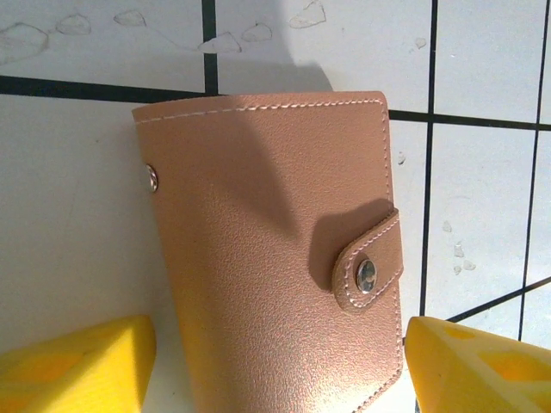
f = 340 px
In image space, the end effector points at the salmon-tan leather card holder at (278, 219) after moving up.
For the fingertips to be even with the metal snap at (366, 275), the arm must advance one centimetre.
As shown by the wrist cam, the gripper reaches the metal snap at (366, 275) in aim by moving up.
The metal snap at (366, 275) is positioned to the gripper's right.
